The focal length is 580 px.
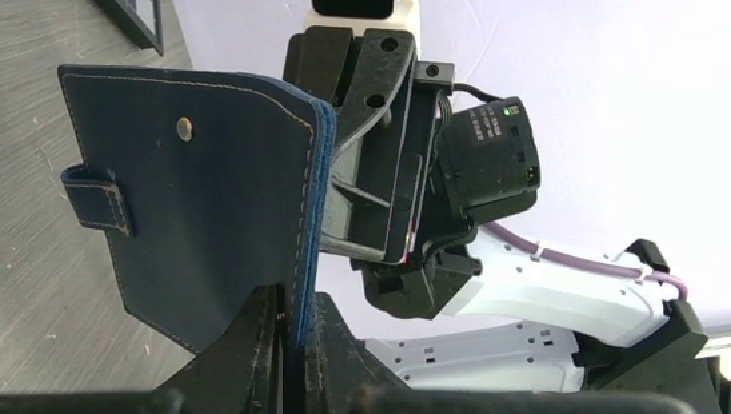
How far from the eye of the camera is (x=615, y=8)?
74.6 centimetres

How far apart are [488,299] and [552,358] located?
138 mm

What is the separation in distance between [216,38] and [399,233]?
1.788 feet

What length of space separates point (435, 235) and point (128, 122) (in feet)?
0.771

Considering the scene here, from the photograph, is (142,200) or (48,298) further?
(48,298)

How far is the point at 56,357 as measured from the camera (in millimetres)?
320

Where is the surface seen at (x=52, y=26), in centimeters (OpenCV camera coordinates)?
(-22.4, -13.0, 39.1)

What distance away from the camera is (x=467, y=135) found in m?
0.333

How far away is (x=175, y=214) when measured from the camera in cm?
16.5

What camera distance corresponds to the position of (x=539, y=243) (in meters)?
0.444

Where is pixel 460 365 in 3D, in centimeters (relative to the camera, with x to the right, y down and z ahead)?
(8.5, 14.3, 53.0)

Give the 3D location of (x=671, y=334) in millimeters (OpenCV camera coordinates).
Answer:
(232, 98, 464)

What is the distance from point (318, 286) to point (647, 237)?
0.478 meters

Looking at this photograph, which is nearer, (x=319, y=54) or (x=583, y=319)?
(x=319, y=54)

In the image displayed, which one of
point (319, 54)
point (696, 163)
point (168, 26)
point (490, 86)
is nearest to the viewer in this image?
point (319, 54)

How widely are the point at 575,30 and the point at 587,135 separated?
0.458ft

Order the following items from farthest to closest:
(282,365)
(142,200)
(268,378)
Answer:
(142,200) > (282,365) > (268,378)

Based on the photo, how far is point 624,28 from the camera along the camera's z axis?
0.756 meters

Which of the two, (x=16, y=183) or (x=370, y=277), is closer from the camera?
(x=16, y=183)

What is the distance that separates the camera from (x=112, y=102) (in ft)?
0.542

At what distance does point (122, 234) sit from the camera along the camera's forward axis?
197mm

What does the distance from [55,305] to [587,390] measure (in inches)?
17.17

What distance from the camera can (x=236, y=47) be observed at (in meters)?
0.717
